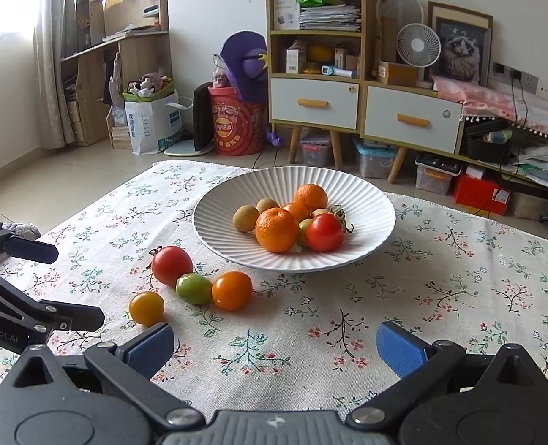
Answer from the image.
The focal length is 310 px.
| the spot at pixel (x=284, y=19) camera distance | 1068 mm |
| depth reading for the spot at pixel (x=467, y=41) | 960 mm |
| distance from camera to the spot at pixel (x=446, y=283) | 281 mm |
| the spot at pixel (x=385, y=69) to the spot at pixel (x=278, y=86) straight line | 432 mm |
| more remote of the spot at pixel (x=92, y=230) and the spot at pixel (x=385, y=69) | the spot at pixel (x=385, y=69) |
| the spot at pixel (x=331, y=117) camera range | 1173 mm |
| measured depth of the spot at pixel (x=278, y=86) | 1197 mm |
